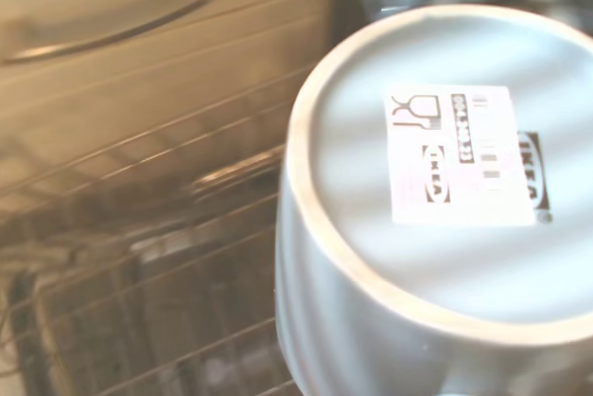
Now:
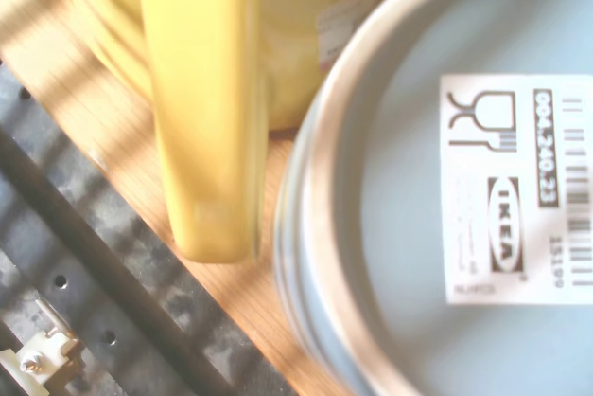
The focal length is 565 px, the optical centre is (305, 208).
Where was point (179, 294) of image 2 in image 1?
out of view
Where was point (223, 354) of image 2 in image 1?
out of view
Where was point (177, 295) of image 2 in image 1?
out of view
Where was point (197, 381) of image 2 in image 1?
out of view
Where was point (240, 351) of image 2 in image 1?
out of view
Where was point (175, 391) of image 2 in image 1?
out of view
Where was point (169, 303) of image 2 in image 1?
out of view
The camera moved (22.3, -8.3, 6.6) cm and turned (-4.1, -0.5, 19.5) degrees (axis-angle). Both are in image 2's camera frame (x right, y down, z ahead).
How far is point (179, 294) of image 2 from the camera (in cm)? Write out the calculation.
Same point in image 1: out of view, so can't triangulate
Depth ≈ 24.1 cm
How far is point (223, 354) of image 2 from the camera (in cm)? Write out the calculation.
Same point in image 1: out of view, so can't triangulate
Depth ≈ 23.9 cm
